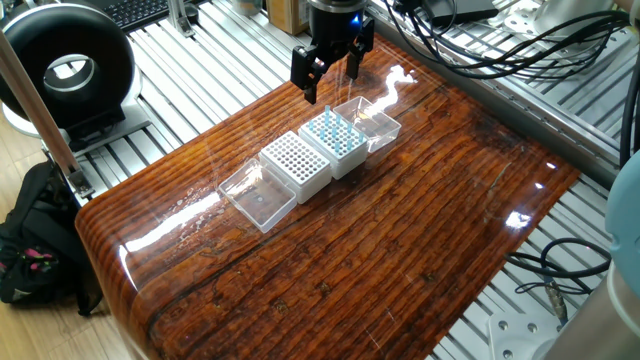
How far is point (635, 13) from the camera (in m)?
0.358
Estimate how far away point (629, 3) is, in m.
0.355
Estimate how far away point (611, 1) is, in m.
0.374
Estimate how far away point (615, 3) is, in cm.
37.1
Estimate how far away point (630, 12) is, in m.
0.363
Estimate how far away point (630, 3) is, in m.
0.354
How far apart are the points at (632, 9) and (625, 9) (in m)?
0.009
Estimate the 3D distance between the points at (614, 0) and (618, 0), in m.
0.005
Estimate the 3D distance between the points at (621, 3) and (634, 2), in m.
0.014
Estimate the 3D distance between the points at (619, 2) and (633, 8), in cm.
1.4
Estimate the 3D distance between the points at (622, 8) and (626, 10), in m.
0.004
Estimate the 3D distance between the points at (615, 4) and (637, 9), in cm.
2.4
